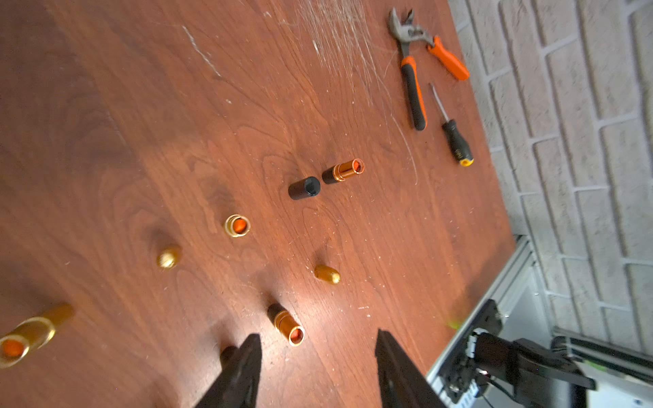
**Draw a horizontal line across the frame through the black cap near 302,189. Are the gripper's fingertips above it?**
no

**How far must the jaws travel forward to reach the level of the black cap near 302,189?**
16.6 cm

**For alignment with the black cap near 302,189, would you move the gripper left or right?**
left

